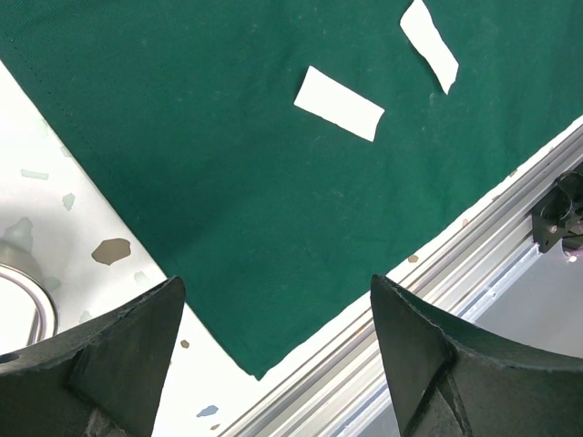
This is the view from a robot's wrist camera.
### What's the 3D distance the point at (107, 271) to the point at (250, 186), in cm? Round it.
That's roughly 9 centimetres.

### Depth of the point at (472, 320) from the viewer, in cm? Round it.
About 40 centimetres from the camera.

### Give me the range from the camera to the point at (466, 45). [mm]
272 millimetres.

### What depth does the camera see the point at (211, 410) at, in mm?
Approximately 257 millimetres.

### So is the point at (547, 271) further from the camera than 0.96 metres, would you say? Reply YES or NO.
NO

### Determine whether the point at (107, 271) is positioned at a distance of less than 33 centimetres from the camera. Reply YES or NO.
YES

